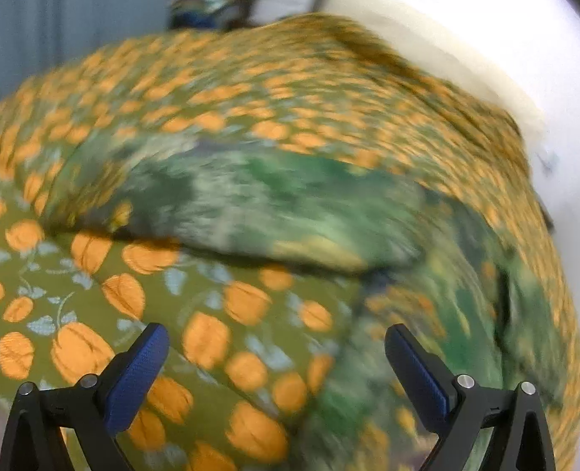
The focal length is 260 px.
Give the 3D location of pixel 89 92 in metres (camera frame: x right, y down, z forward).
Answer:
(-0.379, -0.286, 0.331)

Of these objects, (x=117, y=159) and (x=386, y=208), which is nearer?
(x=117, y=159)

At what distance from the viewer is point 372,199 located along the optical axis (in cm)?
31.7

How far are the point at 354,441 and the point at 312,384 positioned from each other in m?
0.062

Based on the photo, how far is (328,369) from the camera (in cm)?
19.7

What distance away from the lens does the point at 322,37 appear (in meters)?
1.106

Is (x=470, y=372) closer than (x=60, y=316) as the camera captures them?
No

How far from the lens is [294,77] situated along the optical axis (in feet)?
1.961

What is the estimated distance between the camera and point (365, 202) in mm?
309

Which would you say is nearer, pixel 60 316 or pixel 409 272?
pixel 60 316

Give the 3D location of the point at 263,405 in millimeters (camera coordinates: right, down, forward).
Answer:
(-19, 132, 171)

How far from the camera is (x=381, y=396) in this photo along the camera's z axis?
17.1cm

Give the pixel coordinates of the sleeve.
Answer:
(257, 213)

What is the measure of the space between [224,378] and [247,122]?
1.182 feet

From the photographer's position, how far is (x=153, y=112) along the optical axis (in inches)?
13.33

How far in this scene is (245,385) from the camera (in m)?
0.176

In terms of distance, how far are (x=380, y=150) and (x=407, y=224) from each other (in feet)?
0.686

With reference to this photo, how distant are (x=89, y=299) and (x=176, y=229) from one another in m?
0.099
